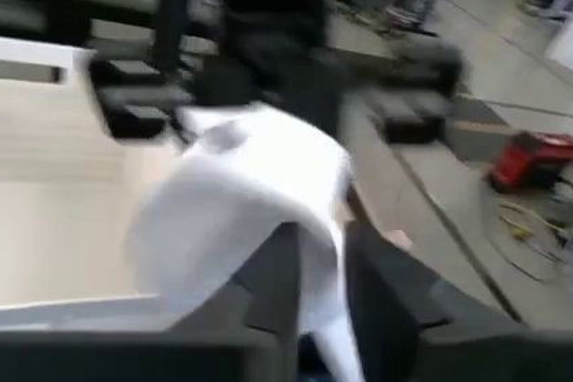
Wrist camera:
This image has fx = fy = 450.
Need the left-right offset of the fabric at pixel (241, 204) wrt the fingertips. 0.8 inches to the left
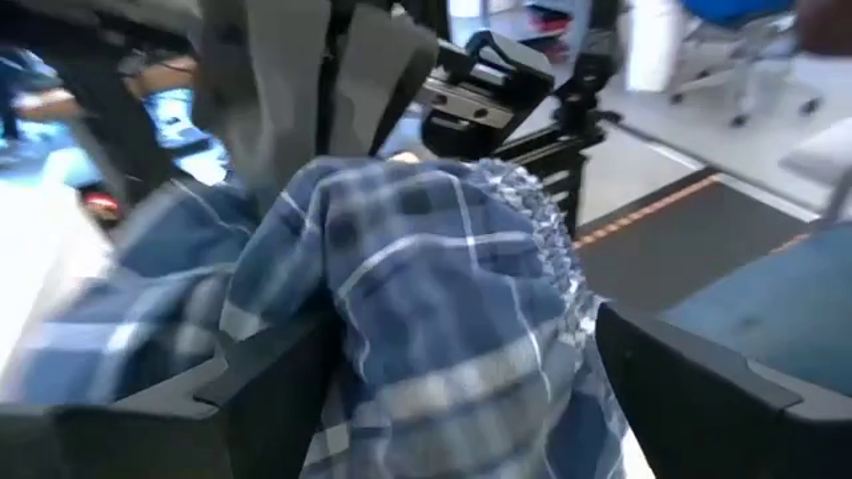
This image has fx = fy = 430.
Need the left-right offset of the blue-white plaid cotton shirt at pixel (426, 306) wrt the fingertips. 0.4 inches to the left
